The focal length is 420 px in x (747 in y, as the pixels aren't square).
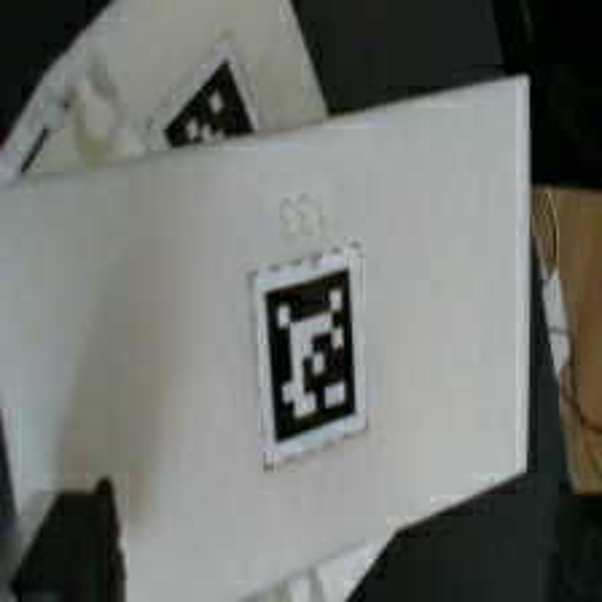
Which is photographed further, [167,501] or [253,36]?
[253,36]

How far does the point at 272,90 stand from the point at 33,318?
0.213 feet

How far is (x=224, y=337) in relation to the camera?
0.09 meters

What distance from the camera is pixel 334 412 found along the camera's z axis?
3.78 inches

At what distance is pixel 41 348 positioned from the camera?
0.250ft

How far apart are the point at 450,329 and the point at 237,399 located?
0.05 metres

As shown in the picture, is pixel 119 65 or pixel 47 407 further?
pixel 119 65

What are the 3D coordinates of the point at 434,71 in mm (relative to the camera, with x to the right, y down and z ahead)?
(83, -82, 276)

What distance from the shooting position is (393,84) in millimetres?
266

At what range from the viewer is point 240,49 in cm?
11.0

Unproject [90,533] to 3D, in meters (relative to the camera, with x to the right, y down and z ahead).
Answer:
(-0.032, 0.020, 0.063)

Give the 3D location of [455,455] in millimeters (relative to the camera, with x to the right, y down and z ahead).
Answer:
(38, 23, 109)

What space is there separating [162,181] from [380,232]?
0.05m

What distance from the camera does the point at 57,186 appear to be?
0.07 metres

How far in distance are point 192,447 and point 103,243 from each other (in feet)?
0.09

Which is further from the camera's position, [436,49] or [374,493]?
[436,49]

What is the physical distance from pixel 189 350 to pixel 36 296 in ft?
0.09

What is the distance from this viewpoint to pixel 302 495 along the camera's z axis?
9.6 centimetres

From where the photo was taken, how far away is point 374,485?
0.334 feet

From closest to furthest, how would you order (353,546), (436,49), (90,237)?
(90,237) → (353,546) → (436,49)

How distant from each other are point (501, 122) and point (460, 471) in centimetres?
5.0

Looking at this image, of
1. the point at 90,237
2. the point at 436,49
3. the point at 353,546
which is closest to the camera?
the point at 90,237

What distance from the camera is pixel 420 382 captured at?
0.10m
